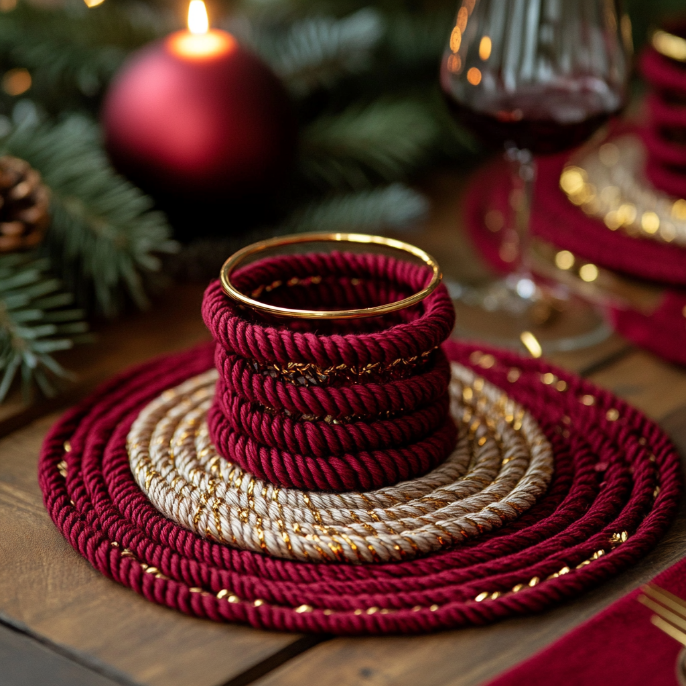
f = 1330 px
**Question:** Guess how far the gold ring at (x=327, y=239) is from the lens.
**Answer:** 46.9 cm

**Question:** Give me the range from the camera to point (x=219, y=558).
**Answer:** 40.9 cm

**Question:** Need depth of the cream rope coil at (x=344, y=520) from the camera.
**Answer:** 41.5 cm

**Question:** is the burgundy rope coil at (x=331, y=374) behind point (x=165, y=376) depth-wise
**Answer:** No

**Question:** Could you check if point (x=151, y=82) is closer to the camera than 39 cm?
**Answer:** No

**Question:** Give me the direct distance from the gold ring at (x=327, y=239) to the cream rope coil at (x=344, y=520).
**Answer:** 10.6 cm

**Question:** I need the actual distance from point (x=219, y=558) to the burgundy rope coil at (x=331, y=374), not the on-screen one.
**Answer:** 6.7 cm

